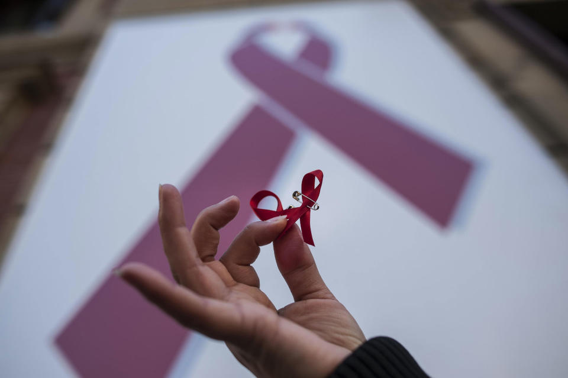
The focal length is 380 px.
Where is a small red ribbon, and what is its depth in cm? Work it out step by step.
Position in the image: (293, 212)
Edges: (261, 220), (319, 193)
Size in the image = sqrt((319 - 261)**2 + (220 - 193)**2) = 64 px
Physical size ~ 4.0 cm
Distance = focal length * physical size / size in the image = 380 * 4.0 / 64 = 23.8 cm
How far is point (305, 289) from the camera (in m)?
0.239
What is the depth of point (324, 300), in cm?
23.5
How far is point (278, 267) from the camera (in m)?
0.243
